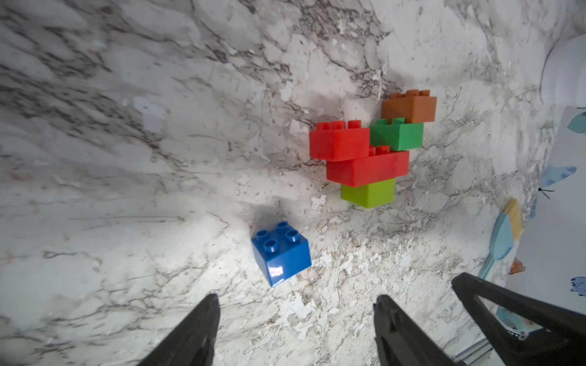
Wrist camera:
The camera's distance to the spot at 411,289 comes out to 286 millimeters.
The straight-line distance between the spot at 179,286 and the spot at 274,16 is 174 millimeters.
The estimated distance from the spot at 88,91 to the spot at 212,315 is 113 millimeters.
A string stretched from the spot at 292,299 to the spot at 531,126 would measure 534 millimeters.
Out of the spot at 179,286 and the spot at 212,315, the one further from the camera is the spot at 179,286.
